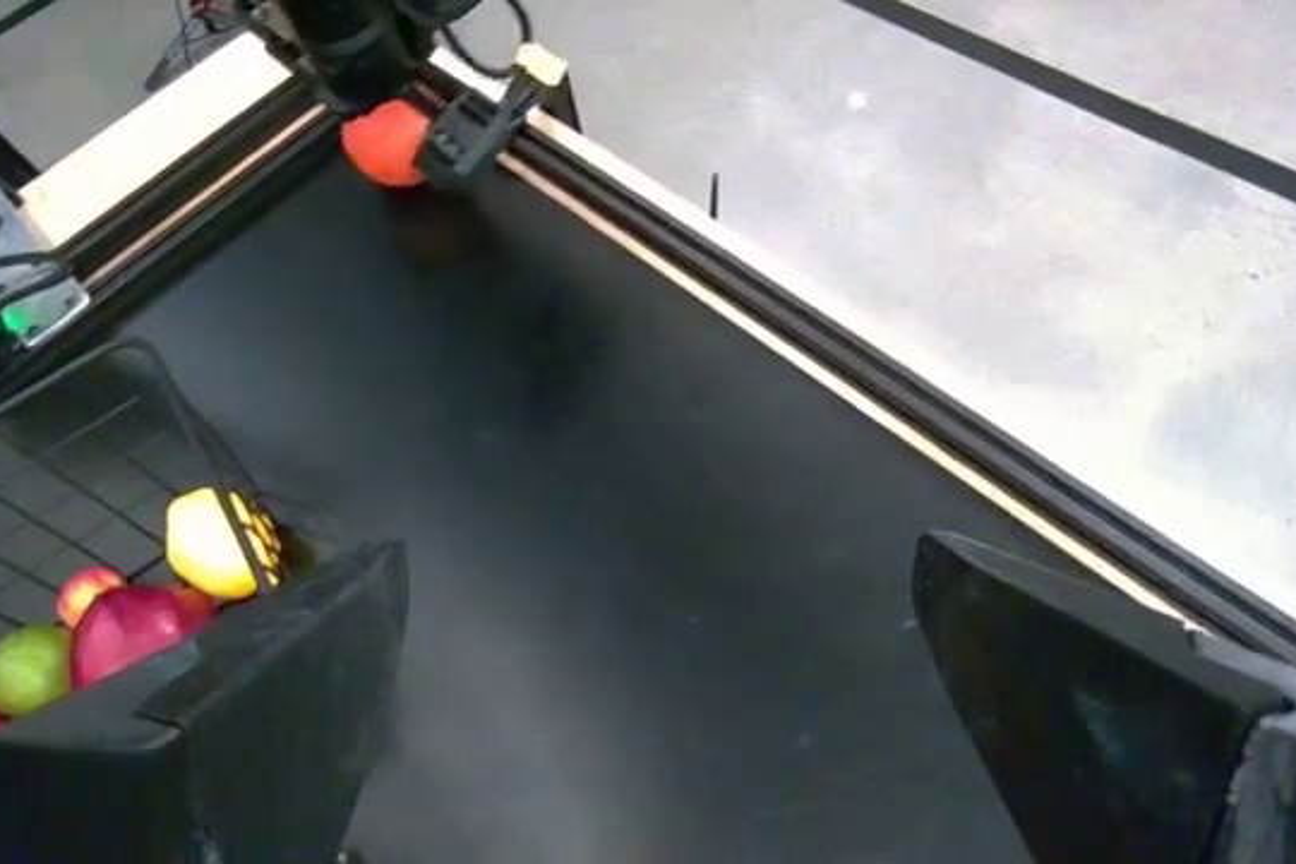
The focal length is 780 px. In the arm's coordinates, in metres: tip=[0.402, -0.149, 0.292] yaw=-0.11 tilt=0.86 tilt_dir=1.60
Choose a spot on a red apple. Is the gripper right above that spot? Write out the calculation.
Red apple: pixel (73, 596)
Spot straight below the gripper: (723, 768)
Error right in the image ≈ -0.345 m
Error up in the image ≈ 0.085 m
Image right, in the arm's axes = (cos(yaw), sin(yaw)) = (cos(-0.11), sin(-0.11)) = (0.994, -0.110)
Image up, in the arm's axes = (-sin(yaw), cos(yaw)) = (0.110, 0.994)
Move = error right · image right + error up · image up = -0.345 · (0.994, -0.110) + 0.085 · (0.110, 0.994) = (-0.334, 0.122) m
Target = tip + move = (0.402, -0.149) + (-0.334, 0.122) = (0.068, -0.027) m
Length of the move = √((-0.334)² + 0.122²) = 0.356 m
Lined up (within 0.02 m)? 0.356 ≥ 0.02, so no
